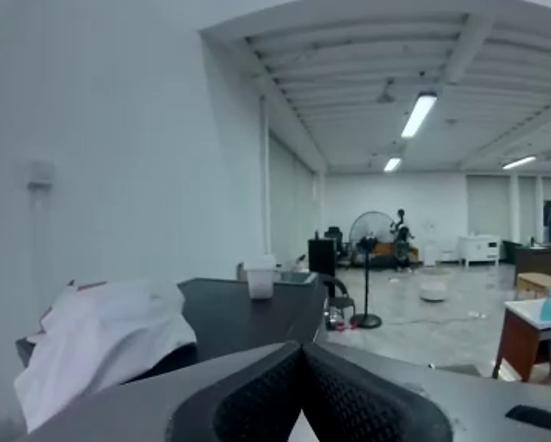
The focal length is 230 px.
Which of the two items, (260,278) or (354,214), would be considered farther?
(354,214)

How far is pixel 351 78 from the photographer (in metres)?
2.337

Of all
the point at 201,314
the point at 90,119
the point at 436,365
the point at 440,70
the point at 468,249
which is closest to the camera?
the point at 201,314

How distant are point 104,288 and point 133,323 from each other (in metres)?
0.169

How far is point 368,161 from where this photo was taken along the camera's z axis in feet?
16.351

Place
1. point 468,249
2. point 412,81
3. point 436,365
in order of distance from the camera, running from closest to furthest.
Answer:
point 436,365 < point 412,81 < point 468,249

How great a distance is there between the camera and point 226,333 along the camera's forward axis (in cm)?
40.8

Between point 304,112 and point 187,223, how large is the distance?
8.687 feet

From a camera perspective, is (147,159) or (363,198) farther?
(363,198)

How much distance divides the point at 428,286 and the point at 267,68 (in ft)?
12.600

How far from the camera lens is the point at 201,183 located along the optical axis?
1.528 metres

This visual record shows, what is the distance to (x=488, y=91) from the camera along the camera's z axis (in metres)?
2.068

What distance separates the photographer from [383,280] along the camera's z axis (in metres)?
4.488

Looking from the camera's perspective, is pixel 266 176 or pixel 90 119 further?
pixel 266 176

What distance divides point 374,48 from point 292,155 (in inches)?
100.51

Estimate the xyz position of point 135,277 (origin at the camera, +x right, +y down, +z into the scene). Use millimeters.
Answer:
(-670, 262, 1019)

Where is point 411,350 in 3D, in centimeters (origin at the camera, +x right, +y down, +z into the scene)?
(135.9, 131.3, 195.4)

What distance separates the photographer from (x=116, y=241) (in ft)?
3.076

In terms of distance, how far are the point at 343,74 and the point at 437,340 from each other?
3.117 meters

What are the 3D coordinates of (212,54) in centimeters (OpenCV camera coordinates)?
(-49.9, -126.4, 156.8)

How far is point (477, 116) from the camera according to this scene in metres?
2.713

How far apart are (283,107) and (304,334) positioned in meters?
3.035

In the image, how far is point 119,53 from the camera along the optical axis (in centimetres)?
87.6
